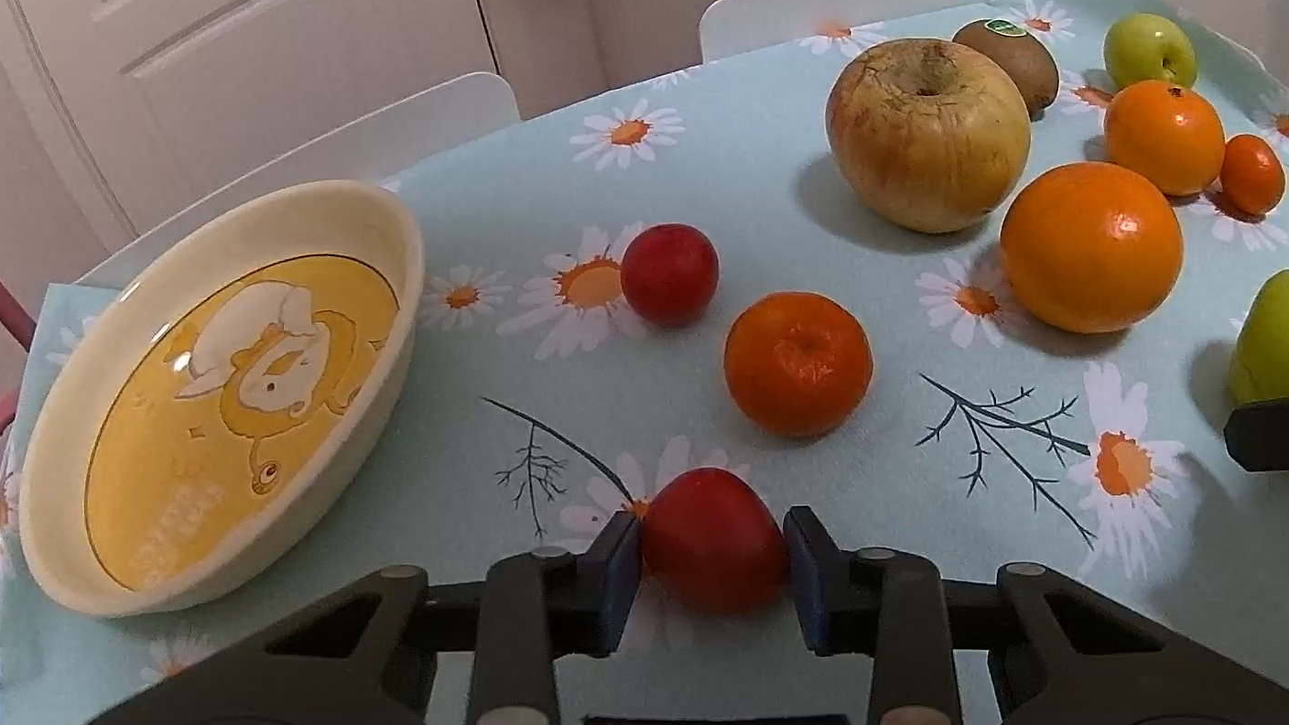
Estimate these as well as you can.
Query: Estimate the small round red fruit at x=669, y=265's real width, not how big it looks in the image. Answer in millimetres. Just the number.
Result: 30
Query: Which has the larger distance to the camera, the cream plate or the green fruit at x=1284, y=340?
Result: cream plate
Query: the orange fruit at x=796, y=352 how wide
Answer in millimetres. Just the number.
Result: 38
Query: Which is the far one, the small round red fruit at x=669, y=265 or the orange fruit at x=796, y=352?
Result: small round red fruit
